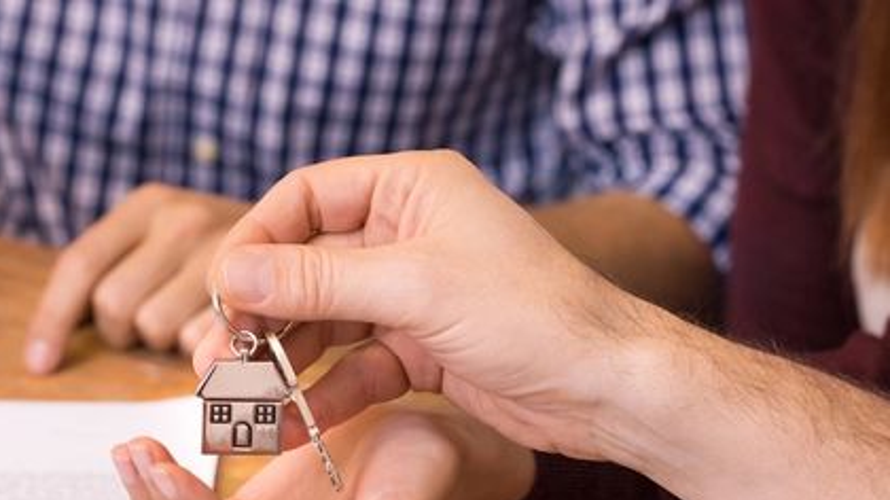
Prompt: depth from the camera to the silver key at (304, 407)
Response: Looking through the camera, the silver key at (304, 407) is about 94.6 cm away.

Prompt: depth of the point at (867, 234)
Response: Looking through the camera, the point at (867, 234) is about 121.1 cm away.

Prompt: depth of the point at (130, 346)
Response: Looking through the camera, the point at (130, 346) is about 120.2 cm away.

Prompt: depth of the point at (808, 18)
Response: Looking through the camera, the point at (808, 18) is about 125.6 cm away.

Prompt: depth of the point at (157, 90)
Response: Looking through the camera, the point at (157, 90) is about 149.1 cm away.

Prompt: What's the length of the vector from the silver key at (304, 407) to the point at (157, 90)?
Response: The segment joining the silver key at (304, 407) and the point at (157, 90) has a length of 57.9 cm.

